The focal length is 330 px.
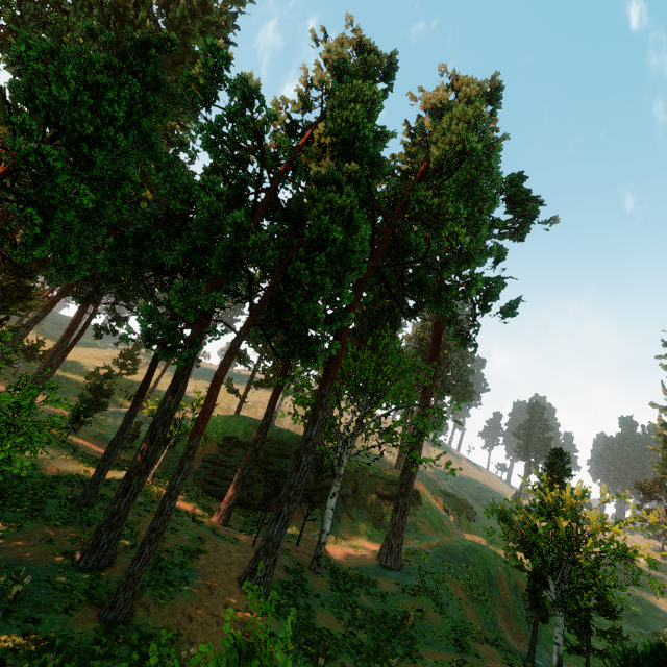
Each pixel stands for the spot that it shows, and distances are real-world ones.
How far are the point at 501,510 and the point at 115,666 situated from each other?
17.8 metres

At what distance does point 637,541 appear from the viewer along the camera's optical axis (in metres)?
71.8

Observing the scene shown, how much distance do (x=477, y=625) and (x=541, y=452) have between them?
56253mm

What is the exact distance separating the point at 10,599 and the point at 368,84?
1168 inches

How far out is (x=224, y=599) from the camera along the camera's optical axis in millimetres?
14117

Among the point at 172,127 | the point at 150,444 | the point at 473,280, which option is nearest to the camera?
the point at 150,444

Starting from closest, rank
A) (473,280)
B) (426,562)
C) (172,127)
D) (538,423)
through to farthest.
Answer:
(473,280)
(426,562)
(172,127)
(538,423)

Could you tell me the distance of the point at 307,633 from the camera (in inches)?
563

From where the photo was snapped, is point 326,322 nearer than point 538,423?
Yes

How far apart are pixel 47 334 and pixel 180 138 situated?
60921mm

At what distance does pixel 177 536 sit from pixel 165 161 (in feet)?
64.2

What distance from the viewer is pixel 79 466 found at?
919 inches

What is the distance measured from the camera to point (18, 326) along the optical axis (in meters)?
29.7

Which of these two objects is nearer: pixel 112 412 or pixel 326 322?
pixel 326 322

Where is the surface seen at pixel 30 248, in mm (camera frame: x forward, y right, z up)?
(12008, -10901, 3058)

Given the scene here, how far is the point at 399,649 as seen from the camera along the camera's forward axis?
1612cm

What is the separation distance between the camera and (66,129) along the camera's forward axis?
1366 cm

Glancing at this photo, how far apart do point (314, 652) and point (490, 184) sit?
3087 cm

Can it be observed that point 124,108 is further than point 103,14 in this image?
No

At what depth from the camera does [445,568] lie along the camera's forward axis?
99.2 ft

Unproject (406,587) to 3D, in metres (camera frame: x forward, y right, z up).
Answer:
(24.39, 5.37, -18.56)

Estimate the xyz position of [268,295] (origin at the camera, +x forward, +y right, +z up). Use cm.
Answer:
(1627, -318, 186)

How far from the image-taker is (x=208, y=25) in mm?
44906
